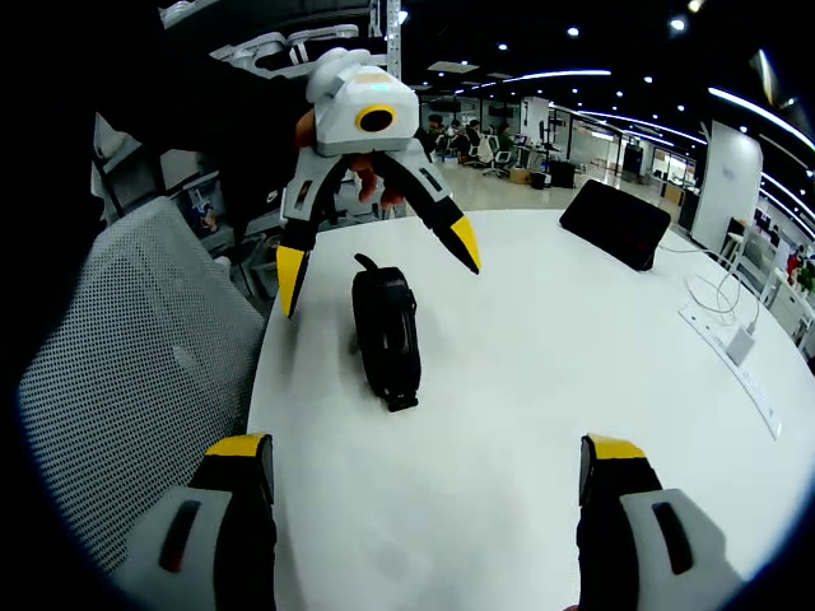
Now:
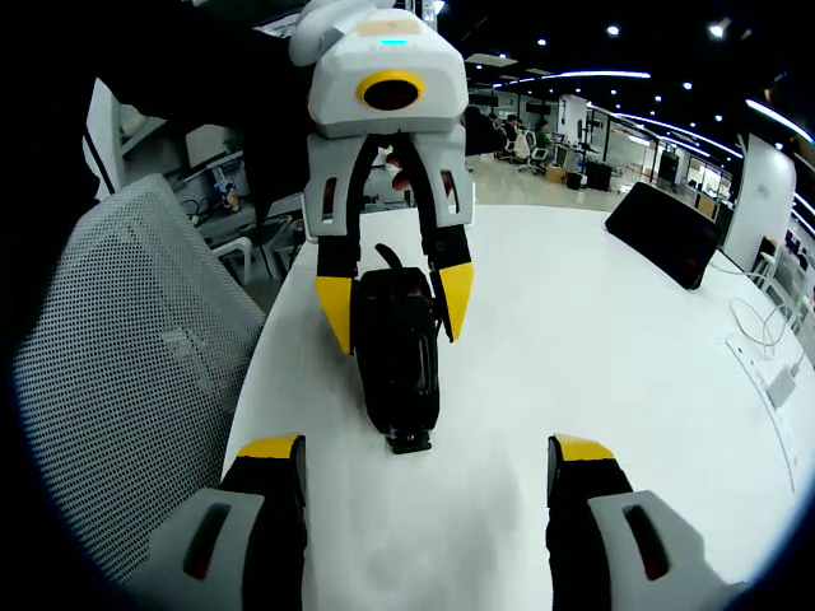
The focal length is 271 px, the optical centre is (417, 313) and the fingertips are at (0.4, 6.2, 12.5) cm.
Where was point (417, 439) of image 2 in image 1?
[407, 396]
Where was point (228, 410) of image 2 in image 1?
[232, 416]
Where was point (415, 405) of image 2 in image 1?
[403, 368]
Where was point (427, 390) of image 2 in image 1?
[410, 353]
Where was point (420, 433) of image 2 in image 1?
[409, 391]
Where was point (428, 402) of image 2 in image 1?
[412, 364]
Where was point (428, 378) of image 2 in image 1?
[410, 344]
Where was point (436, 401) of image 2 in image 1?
[417, 363]
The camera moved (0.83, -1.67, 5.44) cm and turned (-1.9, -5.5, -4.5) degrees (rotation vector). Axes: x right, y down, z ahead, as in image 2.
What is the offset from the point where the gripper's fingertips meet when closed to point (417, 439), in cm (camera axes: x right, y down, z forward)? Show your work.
Same point in image 1: (407, 396)
Lens distortion: too large to triangulate
Depth ≈ 14.9 cm
Right of the camera ≈ 0.0 cm
Down from the camera ≈ 7.5 cm
From the fingertips = (right, down, depth) - fingertips = (0.0, 7.5, 14.9) - (0.4, 6.2, 12.5) = (-0.4, 1.3, 2.4) cm
Between the fingers? no
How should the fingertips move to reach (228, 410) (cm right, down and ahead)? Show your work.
Same point in image 1: (232, 416)
Lens distortion: too large to triangulate
Depth ≈ 18.4 cm
Right of the camera ≈ -16.6 cm
Down from the camera ≈ 8.5 cm
From the fingertips = (right, down, depth) - fingertips = (-16.6, 8.5, 18.4) - (0.4, 6.2, 12.5) = (-17.0, 2.3, 5.9) cm
Between the fingers? no
